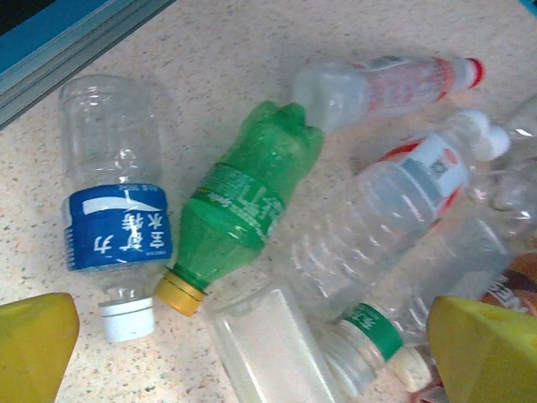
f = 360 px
<question>A point one quarter of the way from the blue-labelled bottle @ (114, 212) toward the green bottle @ (242, 198) lies on which side of the blue-labelled bottle @ (114, 212), right or left?
(1) right
(2) left</question>
<answer>1</answer>
<question>To wedge a folded napkin into the gap between the blue-labelled bottle @ (114, 212) and the green bottle @ (242, 198), which side of the blue-labelled bottle @ (114, 212) should it go against, from the camera's view: right or left?
(1) left
(2) right</question>
<answer>2</answer>
